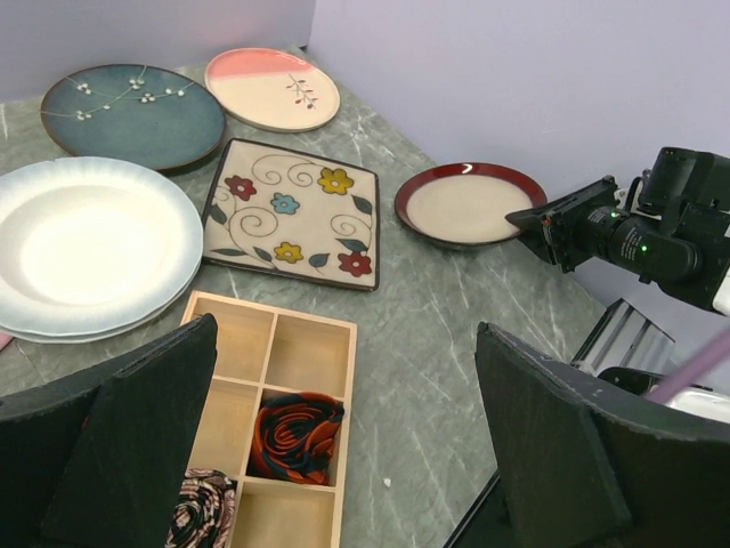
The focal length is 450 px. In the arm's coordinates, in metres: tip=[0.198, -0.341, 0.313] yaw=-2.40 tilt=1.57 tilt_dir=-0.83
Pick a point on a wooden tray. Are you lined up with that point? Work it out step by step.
Wooden tray: pixel (249, 371)
Going straight down, the gripper lands at: (248, 512)
Error right in the picture: about -0.021 m
Error up in the picture: about 0.122 m
Picture right, in the arm's axes = (cos(yaw), sin(yaw)) = (cos(-2.40), sin(-2.40)) = (-0.737, -0.675)
Picture up, in the arm's axes = (-sin(yaw), cos(yaw)) = (0.675, -0.737)
Move = error right * picture right + error up * picture up = -0.021 * (-0.737, -0.675) + 0.122 * (0.675, -0.737) = (0.098, -0.076) m
New position = tip + move = (0.198, -0.341) + (0.098, -0.076) = (0.296, -0.417) m
Length of the move = sqrt(0.098^2 + (-0.076)^2) = 0.124 m
Lined up (within 0.02 m)? 0.124 >= 0.02, so no
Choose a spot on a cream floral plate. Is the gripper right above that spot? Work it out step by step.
Cream floral plate: pixel (288, 211)
Going straight down, the gripper lands at: (248, 512)
Error right in the picture: about -0.012 m, after correcting for the viewing angle (in raw pixels, the point is right of the landing spot)
Error up in the picture: about 0.339 m
Picture right, in the arm's axes = (cos(yaw), sin(yaw)) = (cos(-2.40), sin(-2.40)) = (-0.737, -0.675)
Picture up, in the arm's axes = (-sin(yaw), cos(yaw)) = (0.675, -0.737)
Move = error right * picture right + error up * picture up = -0.012 * (-0.737, -0.675) + 0.339 * (0.675, -0.737) = (0.238, -0.242) m
New position = tip + move = (0.198, -0.341) + (0.238, -0.242) = (0.436, -0.583) m
Length of the move = sqrt(0.238^2 + (-0.242)^2) = 0.339 m
Lined up (within 0.02 m)? 0.339 >= 0.02, so no
